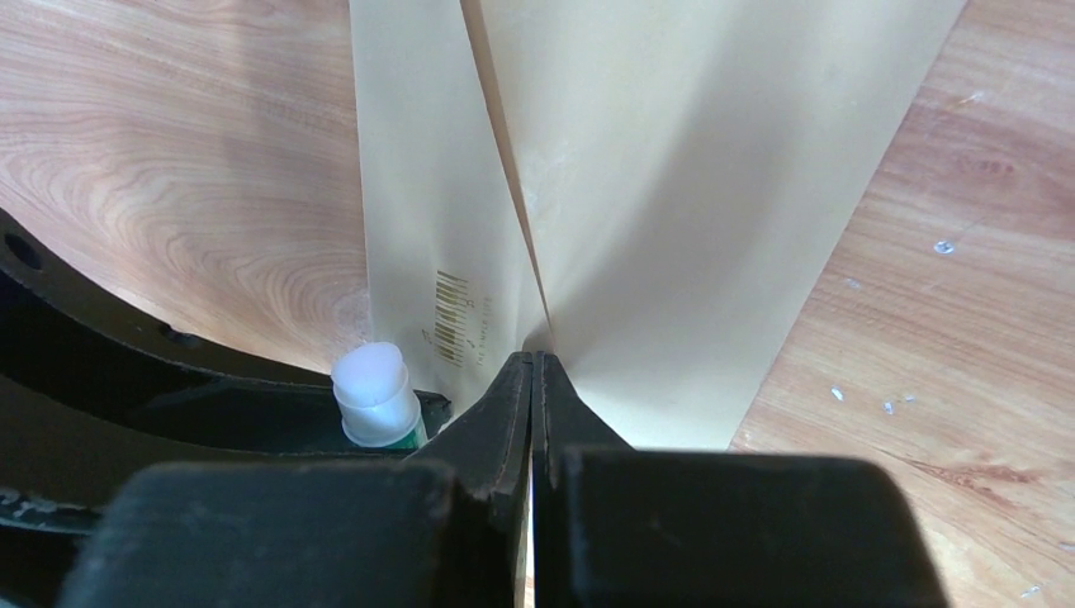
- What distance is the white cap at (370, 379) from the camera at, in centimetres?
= 12.6
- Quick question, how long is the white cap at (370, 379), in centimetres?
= 2.5
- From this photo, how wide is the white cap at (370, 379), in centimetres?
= 1.7
